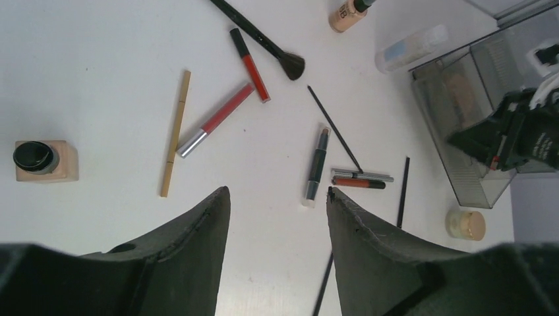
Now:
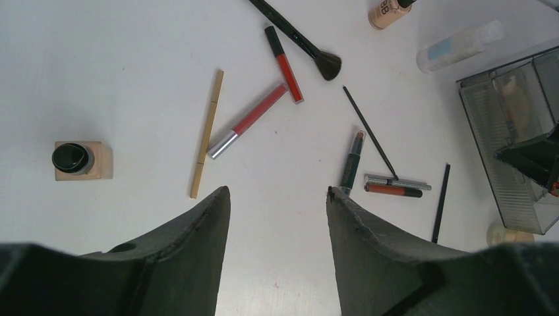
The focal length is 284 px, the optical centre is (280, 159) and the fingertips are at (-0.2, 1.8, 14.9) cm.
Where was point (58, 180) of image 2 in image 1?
[20, 180]
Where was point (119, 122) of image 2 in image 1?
[84, 122]
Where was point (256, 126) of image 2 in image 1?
[225, 125]
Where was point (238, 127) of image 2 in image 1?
[206, 126]
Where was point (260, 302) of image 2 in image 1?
[235, 296]
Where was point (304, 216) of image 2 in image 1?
[276, 211]
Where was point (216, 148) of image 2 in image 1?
[185, 147]
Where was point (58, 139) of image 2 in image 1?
[19, 139]
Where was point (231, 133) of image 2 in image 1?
[199, 132]
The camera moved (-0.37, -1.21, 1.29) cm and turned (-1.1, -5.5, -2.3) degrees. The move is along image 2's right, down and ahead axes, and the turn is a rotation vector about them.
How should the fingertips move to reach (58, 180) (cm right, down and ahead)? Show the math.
Same point in image 1: (20, 180)
Lens distortion: small
Without the rotation = (20, 180) rotated by (1.1, 5.5, 2.3) degrees = (66, 164)
Shift in y = 164 − 180 = -16 px
Pixels from centre = 164 − 159 = 5 px
Depth = (focal length × move down − pixels from centre × move ahead) ÷ shift = (284 × (-1.21) − 5 × 1.29) ÷ (-16) = (-343.64 − 6.45) ÷ (-16) = -350.09 ÷ (-16) = 21.9 cm
Right of the camera ≈ -17.3 cm
Down from the camera ≈ 1.6 cm
From the fingertips = (right, down, depth) − fingertips = (-17.3, 1.6, 21.9) − (-0.2, 1.8, 14.9) = (-17.1, -0.2, 7.0) cm
Between the fingers? no
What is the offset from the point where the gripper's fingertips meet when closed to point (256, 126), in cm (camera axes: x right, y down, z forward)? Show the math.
Same point in image 1: (225, 125)
Lens distortion: small
Without the rotation = (225, 125) rotated by (1.1, 5.5, 2.3) degrees = (254, 118)
Shift in y = 118 − 126 = -8 px, too small to triangulate
Estimated depth ≈ 35.4 cm
Right of the camera = (x − centre x) × depth ÷ focal length = (256 − 280) × 35.4 ÷ 284 = -3.0 cm
Down from the camera = (y − centre y) × depth ÷ focal length = (126 − 159) × 35.4 ÷ 284 = -4.1 cm
From the fingertips = (right, down, depth) − fingertips = (-3.0, -4.1, 35.4) − (-0.2, 1.8, 14.9) = (-2.8, -5.9, 20.5) cm
Between the fingers? no
